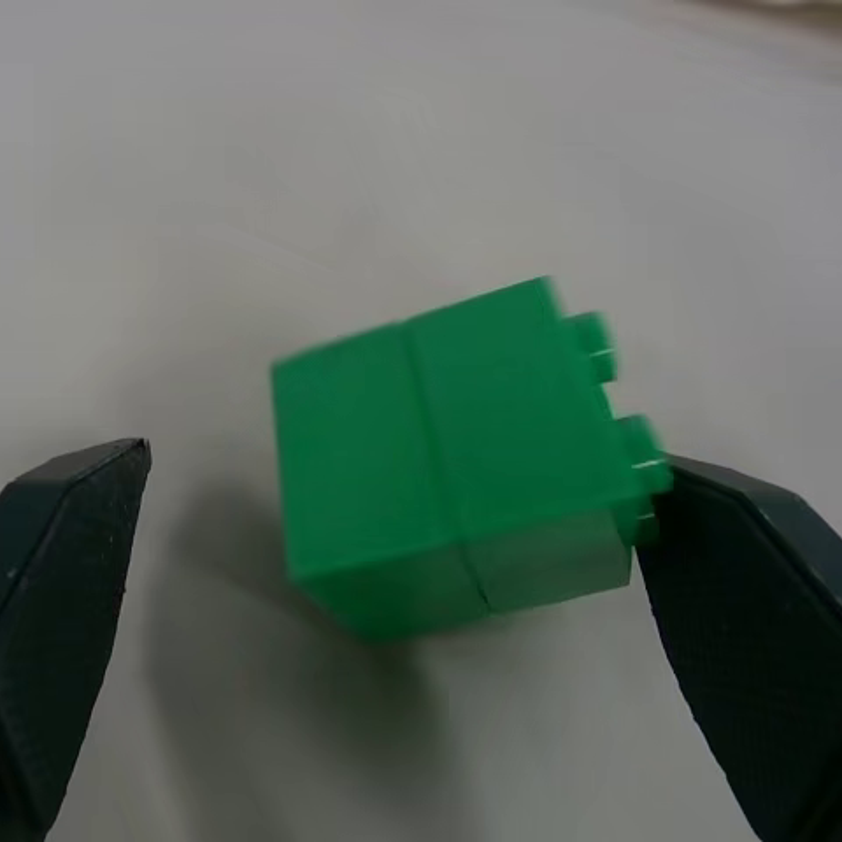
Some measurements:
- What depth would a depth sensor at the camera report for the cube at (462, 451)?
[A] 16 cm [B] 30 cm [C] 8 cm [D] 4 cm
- [C] 8 cm
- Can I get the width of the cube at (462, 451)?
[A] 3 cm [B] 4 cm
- [B] 4 cm
